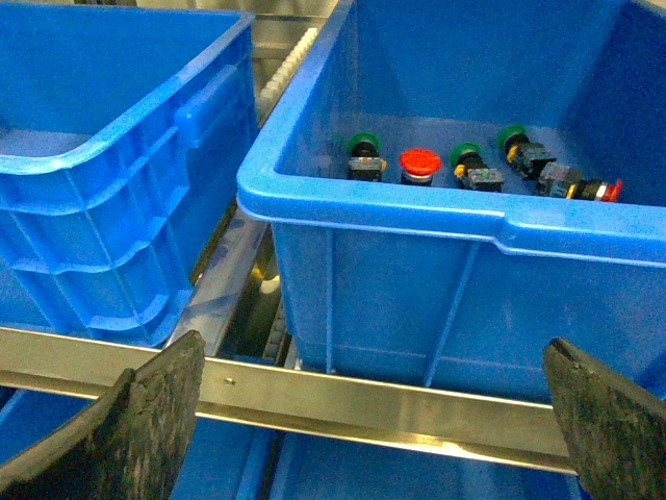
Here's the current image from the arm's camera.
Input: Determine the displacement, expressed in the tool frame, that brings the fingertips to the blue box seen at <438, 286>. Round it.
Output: 5 cm to the right, 5 cm down, 10 cm forward
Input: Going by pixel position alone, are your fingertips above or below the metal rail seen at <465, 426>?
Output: above
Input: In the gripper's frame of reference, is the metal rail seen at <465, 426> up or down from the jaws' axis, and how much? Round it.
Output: 16 cm down
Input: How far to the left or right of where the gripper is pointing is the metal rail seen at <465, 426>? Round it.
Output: 8 cm to the right
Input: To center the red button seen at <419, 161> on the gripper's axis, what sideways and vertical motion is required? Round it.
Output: 8 cm to the right, 5 cm down
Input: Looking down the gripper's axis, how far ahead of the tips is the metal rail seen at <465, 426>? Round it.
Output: 10 cm
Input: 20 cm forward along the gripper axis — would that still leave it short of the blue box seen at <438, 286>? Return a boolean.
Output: false
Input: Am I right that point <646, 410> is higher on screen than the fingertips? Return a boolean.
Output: false
